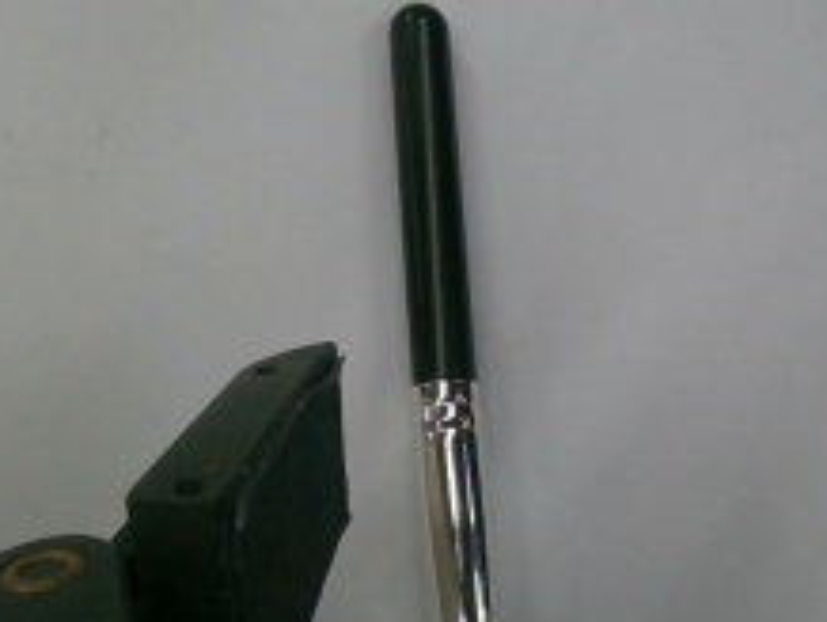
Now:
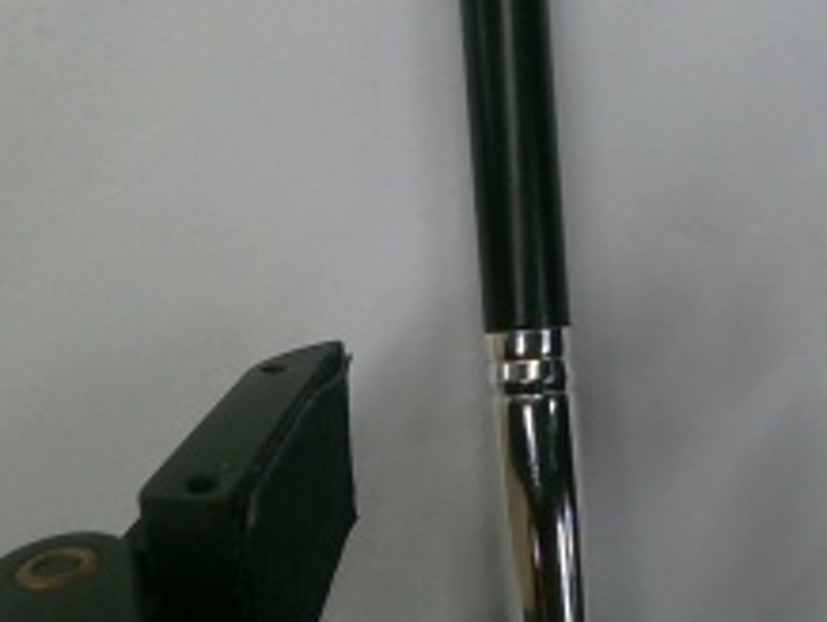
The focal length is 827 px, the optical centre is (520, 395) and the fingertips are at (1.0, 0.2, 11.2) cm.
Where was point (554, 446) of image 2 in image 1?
[467, 473]
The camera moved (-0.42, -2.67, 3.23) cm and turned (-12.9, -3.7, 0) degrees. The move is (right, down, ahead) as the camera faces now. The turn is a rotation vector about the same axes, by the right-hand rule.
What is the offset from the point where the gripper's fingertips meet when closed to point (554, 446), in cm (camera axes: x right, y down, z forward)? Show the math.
In image 1: (467, 473)
Lens distortion: small
With the camera's turn undone = (467, 473) rotated by (12.9, 3.7, 0) degrees = (521, 286)
Disparity in y = 286 - 446 = -160 px
Pixels from centre = 286 - 395 = -109 px
Depth = (focal length · move down - pixels from centre · move ahead) / disparity = (827 · (-2.67) - (-109) · 3.23) / (-160) = (-2208.09 - (-352.07)) / (-160) = -1856.02 / (-160) = 11.6 cm
Right of the camera = (x - centre x) · depth / focal length = (554 - 520) · 11.6 / 827 = 0.5 cm
Down from the camera = (y - centre y) · depth / focal length = (446 - 395) · 11.6 / 827 = 0.7 cm
From the fingertips = (right, down, depth) - fingertips = (0.5, 0.7, 11.6) - (1.0, 0.2, 11.2) = (-0.5, 0.5, 0.4) cm
Between the fingers? yes
